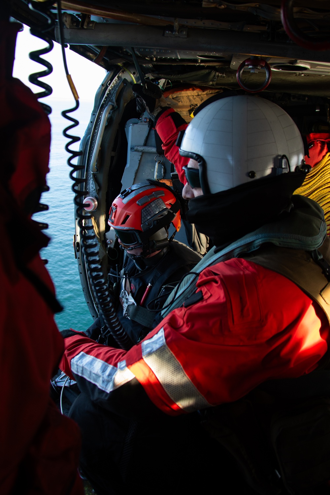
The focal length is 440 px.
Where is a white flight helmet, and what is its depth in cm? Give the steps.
Pixel: (241, 142)
Edge pixels: (179, 149), (300, 136)
Size in pixels = √((300 - 179)² + (149 - 136)²) = 122 px
Real size ≈ 26.4 cm
Distance = focal length × real size / size in pixels = 440 × 26.4 / 122 = 95.2 cm
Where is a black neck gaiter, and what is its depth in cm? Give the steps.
Pixel: (243, 207)
Edge pixels: (195, 225), (303, 181)
Size in pixels = √((303 - 195)² + (225 - 181)²) = 117 px
Real size ≈ 24.4 cm
Distance = focal length × real size / size in pixels = 440 × 24.4 / 117 = 91.8 cm
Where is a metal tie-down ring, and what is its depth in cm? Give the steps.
Pixel: (254, 69)
Edge pixels: (245, 90), (261, 58)
Size in pixels = √((261 - 245)² + (90 - 58)²) = 36 px
Real size ≈ 8.8 cm
Distance = focal length × real size / size in pixels = 440 × 8.8 / 36 = 107.6 cm
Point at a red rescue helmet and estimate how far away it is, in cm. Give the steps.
Pixel: (145, 215)
Edge pixels: (120, 239), (171, 190)
Size in pixels = √((171 - 120)² + (239 - 190)²) = 71 px
Real size ≈ 24.1 cm
Distance = focal length × real size / size in pixels = 440 × 24.1 / 71 = 149.4 cm
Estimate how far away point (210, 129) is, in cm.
97.2
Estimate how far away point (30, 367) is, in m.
0.58
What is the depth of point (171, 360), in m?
0.82
